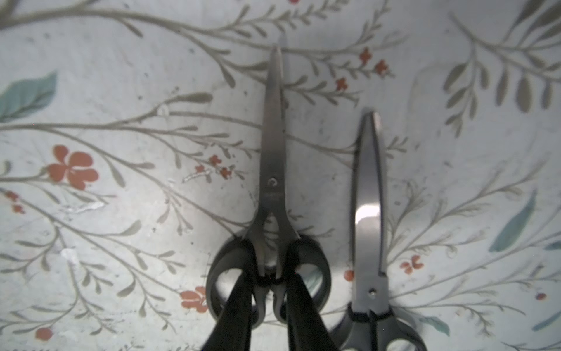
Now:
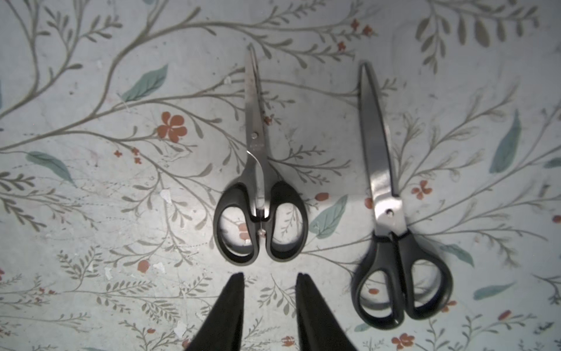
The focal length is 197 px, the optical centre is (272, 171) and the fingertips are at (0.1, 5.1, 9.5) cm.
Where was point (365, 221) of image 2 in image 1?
[341, 293]
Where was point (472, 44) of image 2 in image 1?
[509, 107]
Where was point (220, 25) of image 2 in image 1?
[150, 22]
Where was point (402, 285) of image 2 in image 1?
out of view
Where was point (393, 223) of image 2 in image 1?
[374, 302]
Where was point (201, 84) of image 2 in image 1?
[119, 111]
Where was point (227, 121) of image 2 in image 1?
[163, 167]
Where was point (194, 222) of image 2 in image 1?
[116, 288]
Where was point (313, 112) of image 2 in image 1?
[292, 169]
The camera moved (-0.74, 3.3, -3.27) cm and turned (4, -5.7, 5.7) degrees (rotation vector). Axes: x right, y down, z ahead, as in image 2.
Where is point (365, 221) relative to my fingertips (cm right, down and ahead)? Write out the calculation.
Same point in image 1: (341, 293)
Lens distortion: small
With the camera's turn undone = (341, 293) rotated by (-4, 5.7, -5.7) degrees = (382, 310)
Parallax in y = 310 - 221 = 89 px
Pixels from centre = 310 - 171 = 139 px
Depth = (focal length × move down - pixels from centre × move ahead) / parallax = (197 × 3.3 - 139 × (-3.27)) / 89 = (650.1 - (-454.53)) / 89 = 1104.63 / 89 = 12.4 cm
Right of the camera ≈ 5.9 cm
Down from the camera ≈ 2.9 cm
Offset = (right, down, depth) - fingertips = (5.9, 2.9, 12.4) - (0.1, 5.1, 9.5) = (5.8, -2.2, 2.9) cm
Between the fingers? no
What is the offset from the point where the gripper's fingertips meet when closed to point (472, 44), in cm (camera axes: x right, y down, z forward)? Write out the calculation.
Same point in image 1: (509, 107)
Lens distortion: small
With the camera's turn undone = (509, 107) rotated by (-4, 5.7, -5.7) degrees = (548, 88)
Parallax in x = 548 - 472 = 76 px
Pixels from centre = 548 - 272 = 276 px
Depth = (focal length × move right - pixels from centre × move ahead) / parallax = (197 × (-0.74) - 276 × (-3.27)) / 76 = (-145.78 - (-902.52)) / 76 = 756.74 / 76 = 10.0 cm
Right of the camera ≈ 10.2 cm
Down from the camera ≈ -6.0 cm
Offset = (right, down, depth) - fingertips = (10.2, -6.0, 10.0) - (0.1, 5.1, 9.5) = (10.1, -11.1, 0.5) cm
Between the fingers? no
